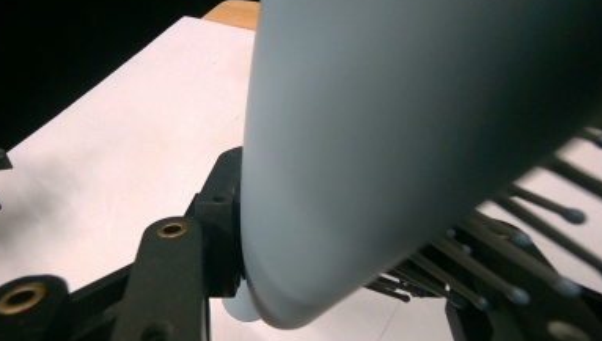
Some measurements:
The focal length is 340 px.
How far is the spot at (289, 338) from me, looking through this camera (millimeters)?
236 millimeters.
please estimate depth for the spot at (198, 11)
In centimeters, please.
131.6 centimeters.
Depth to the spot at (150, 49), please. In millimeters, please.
535 millimeters.
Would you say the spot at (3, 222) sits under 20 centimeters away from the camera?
No.
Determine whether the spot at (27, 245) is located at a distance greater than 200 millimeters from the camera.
Yes.
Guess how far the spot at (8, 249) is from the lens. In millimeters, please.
342 millimeters.
